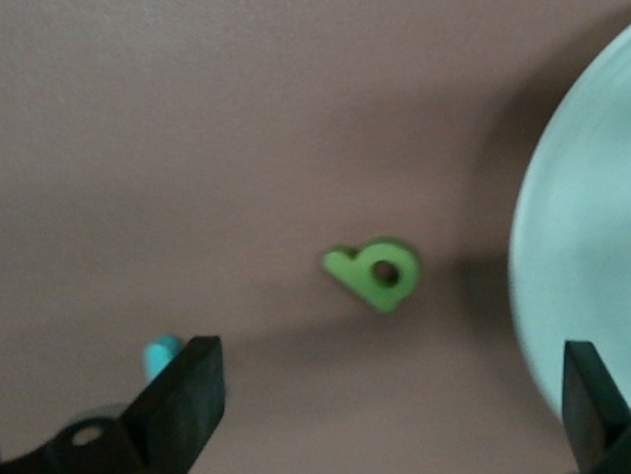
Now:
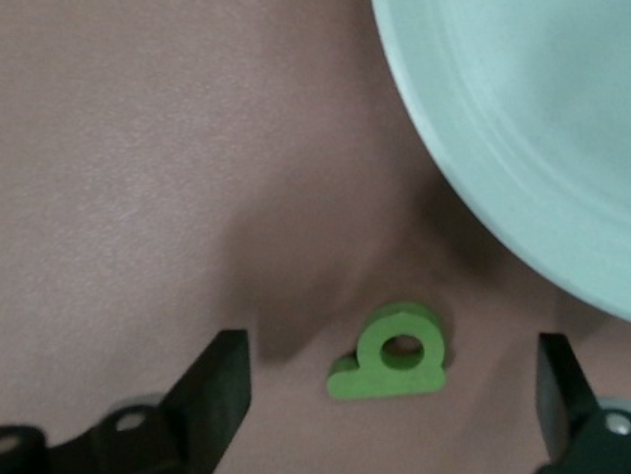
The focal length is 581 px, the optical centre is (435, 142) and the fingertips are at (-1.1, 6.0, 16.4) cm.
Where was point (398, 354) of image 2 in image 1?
[378, 272]
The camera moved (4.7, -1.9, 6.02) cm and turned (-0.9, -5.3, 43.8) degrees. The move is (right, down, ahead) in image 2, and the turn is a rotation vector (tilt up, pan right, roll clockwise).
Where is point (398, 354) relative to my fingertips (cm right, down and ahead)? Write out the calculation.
Same point in image 1: (378, 272)
Lens distortion: small
Corrected for the turn = (378, 272) rotated by (0.9, 5.3, -43.8) degrees = (529, 247)
Disparity in x = 529 − 398 = 131 px
Pixels from centre = 529 − 435 = 94 px
Depth = (focal length × move right − pixels from centre × move ahead) ÷ disparity = (581 × 4.7 − 94 × 6.02) ÷ 131 = (2730.7 − 565.88) ÷ 131 = 2164.82 ÷ 131 = 16.5 cm
Right of the camera = (x − centre x) × depth ÷ focal length = (398 − 435) × 16.5 ÷ 581 = -1.1 cm
Down from the camera = (y − centre y) × depth ÷ focal length = (354 − 142) × 16.5 ÷ 581 = 6.0 cm
Offset = (right, down, depth) − fingertips = (-1.1, 6.0, 16.5) − (-1.1, 6.0, 16.4) = (0.0, 0.0, 0.1) cm
Would the fingertips close on that exact spot? yes
